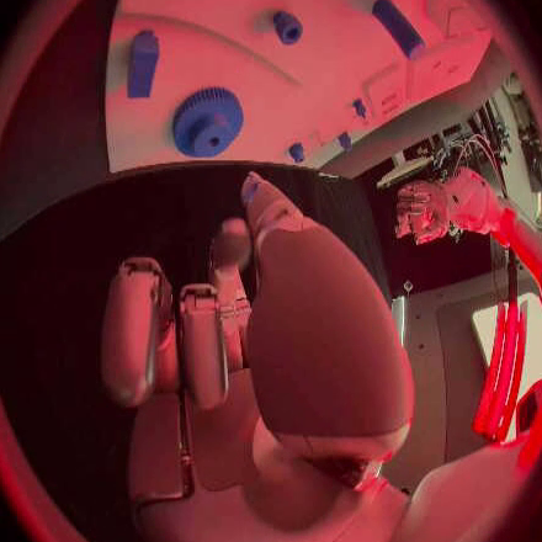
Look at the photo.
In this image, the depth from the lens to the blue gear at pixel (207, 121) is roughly 97 millimeters.
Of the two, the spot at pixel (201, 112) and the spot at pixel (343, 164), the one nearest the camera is the spot at pixel (201, 112).
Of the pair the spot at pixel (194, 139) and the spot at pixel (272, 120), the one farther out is the spot at pixel (272, 120).
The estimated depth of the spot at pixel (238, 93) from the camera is 101 millimeters.
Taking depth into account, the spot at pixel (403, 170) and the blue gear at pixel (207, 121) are 1828 millimeters apart.
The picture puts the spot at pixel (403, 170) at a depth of 1181 millimeters.
